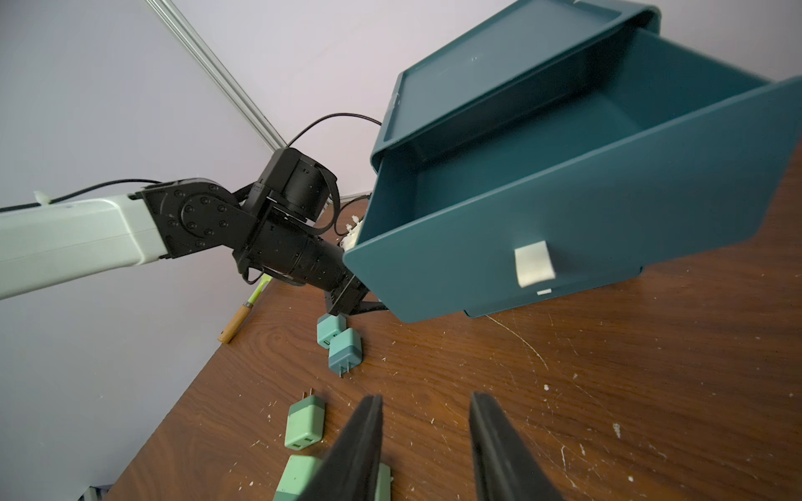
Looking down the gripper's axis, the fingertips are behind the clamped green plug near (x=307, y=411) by 166 mm.
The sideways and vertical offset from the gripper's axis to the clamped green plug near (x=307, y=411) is 130 mm left and 235 mm down.
